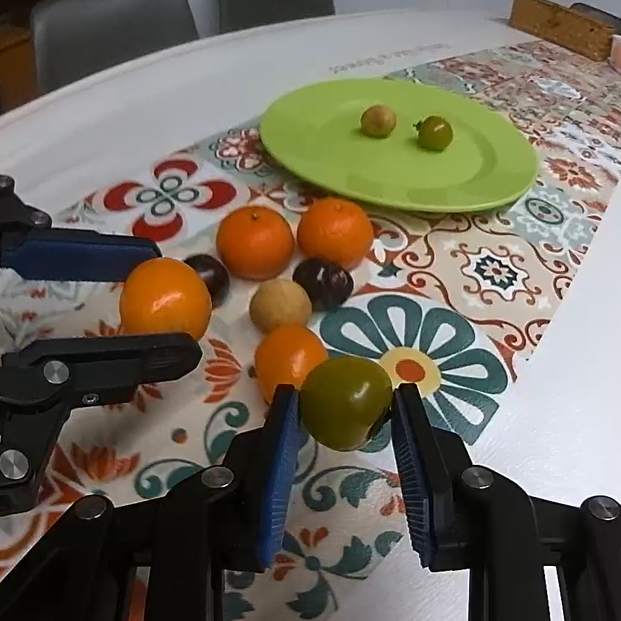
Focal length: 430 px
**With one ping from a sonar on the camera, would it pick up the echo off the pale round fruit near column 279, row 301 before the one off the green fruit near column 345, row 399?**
no

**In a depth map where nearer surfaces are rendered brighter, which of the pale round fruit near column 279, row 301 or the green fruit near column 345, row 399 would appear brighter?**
the green fruit

